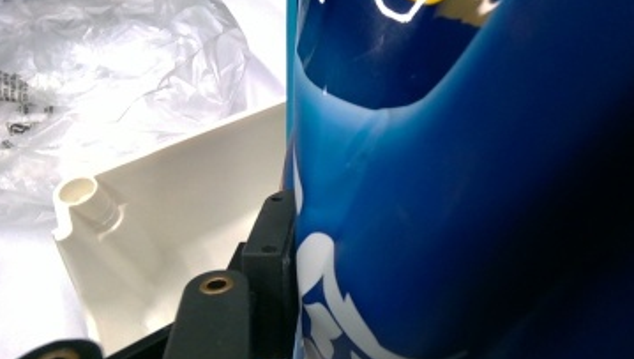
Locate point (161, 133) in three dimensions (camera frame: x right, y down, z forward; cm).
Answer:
(-10.0, -3.0, 25.4)

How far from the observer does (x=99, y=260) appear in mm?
189

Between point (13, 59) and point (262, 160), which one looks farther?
point (13, 59)

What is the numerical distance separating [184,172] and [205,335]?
0.552 ft

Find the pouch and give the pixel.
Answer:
(491, 200)

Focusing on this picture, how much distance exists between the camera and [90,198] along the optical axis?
18.3 centimetres

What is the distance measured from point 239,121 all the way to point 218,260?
9.2 cm

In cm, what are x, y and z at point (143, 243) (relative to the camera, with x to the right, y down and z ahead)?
(-9.9, 3.7, 22.4)

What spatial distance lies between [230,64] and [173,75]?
0.038m

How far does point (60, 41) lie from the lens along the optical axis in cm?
39.3

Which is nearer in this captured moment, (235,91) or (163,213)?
(163,213)

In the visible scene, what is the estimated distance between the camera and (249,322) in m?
0.060

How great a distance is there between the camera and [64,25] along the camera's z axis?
1.319ft

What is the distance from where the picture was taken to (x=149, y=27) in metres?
0.411

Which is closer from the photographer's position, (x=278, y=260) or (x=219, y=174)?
(x=278, y=260)

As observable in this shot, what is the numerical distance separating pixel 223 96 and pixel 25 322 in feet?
0.581

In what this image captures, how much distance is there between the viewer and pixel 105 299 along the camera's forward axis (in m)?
0.198

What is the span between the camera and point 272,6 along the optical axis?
1.519ft
